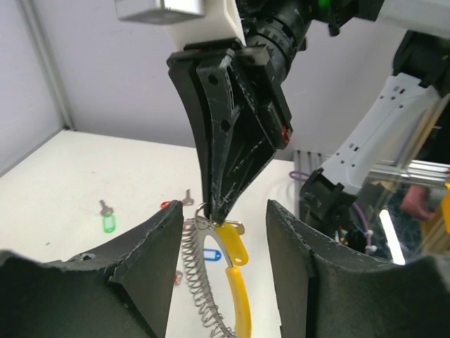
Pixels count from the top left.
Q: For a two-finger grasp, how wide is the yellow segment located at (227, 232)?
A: 1.4 cm
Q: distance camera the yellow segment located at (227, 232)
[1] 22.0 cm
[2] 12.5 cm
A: 1
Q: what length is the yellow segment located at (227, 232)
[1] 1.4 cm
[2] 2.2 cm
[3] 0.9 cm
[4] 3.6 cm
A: 4
